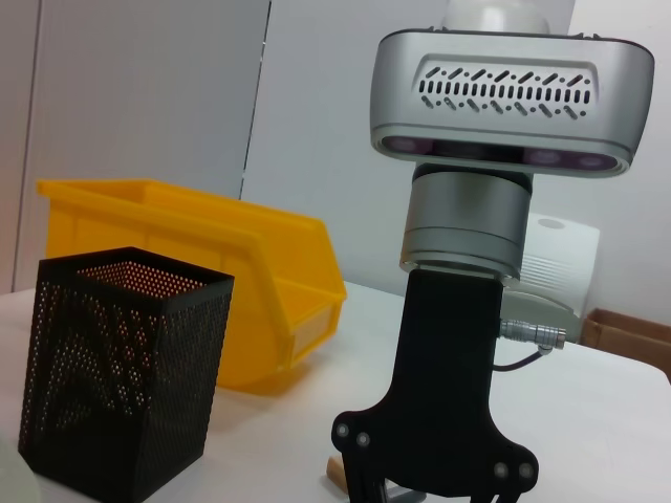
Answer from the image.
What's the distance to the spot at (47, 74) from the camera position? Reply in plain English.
Seen from the camera, the spot at (47, 74) lies at a depth of 57.9cm.

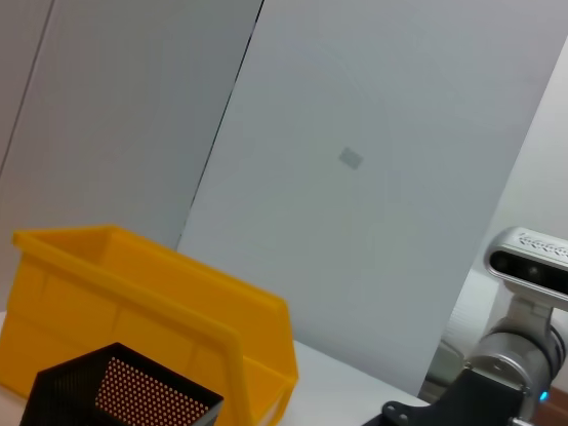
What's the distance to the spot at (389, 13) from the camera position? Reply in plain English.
Seen from the camera, the spot at (389, 13) lies at a depth of 86.5cm.

